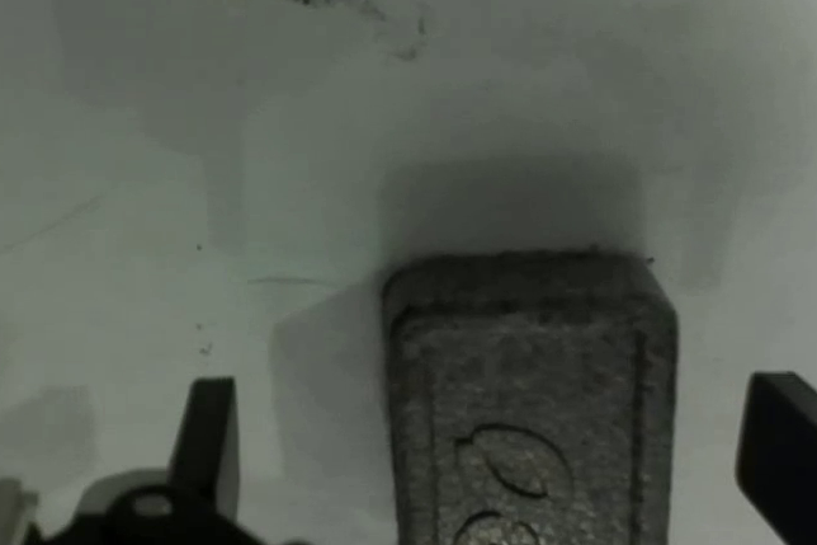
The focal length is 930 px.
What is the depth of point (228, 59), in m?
0.182
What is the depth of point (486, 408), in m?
0.154
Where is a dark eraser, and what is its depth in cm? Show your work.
Location: (534, 333)
Endpoints: (392, 442), (671, 429)
Span in the image = √((671 − 392)² + (442 − 429)²) = 279 px
Actual span ≈ 4.5 cm
Depth = focal length × actual span / span in the image = 930 × 4.5 / 279 = 15.0 cm
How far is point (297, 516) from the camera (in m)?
0.207
